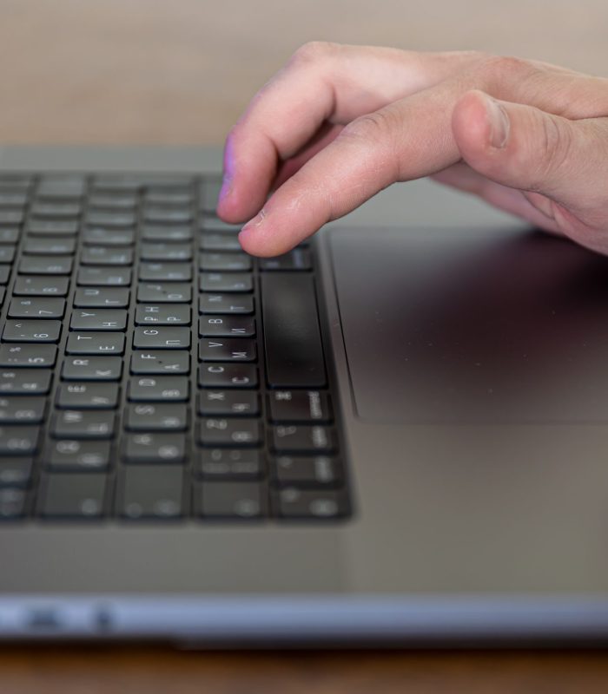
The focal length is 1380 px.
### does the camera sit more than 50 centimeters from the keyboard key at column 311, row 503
No.

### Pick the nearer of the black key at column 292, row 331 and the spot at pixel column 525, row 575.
spot at pixel column 525, row 575

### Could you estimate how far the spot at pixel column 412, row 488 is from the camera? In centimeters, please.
34.2

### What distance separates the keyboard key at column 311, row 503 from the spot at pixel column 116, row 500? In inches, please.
1.8

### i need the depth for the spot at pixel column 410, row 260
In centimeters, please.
45.0

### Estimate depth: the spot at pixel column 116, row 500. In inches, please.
13.0

